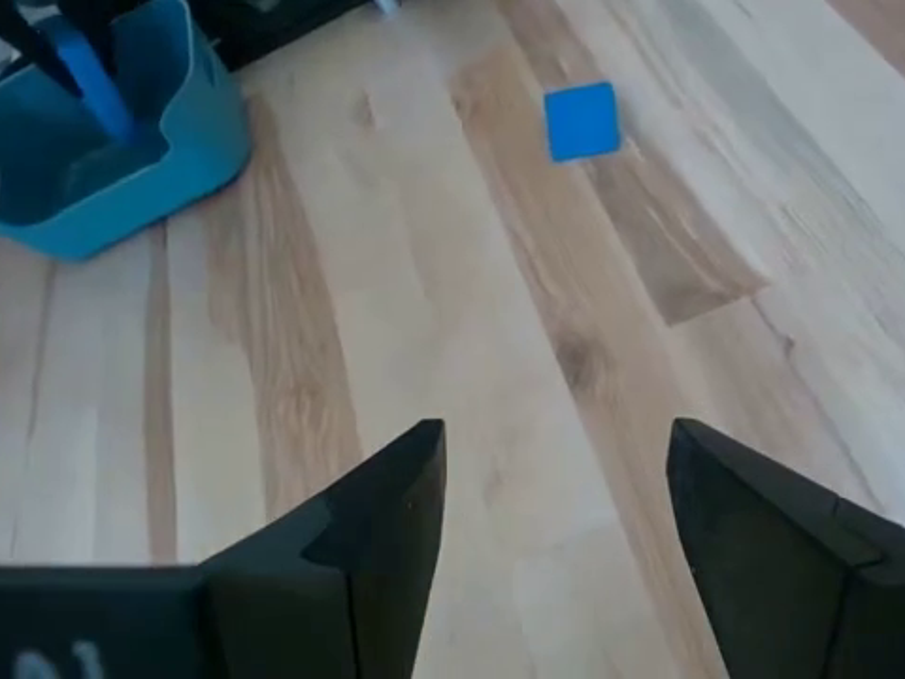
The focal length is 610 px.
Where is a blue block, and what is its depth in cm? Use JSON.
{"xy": [581, 106], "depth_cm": 27.2}
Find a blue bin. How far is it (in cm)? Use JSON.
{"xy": [63, 189], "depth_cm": 38.4}
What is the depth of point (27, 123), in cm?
36.3
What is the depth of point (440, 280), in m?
0.27
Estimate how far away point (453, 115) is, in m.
0.32
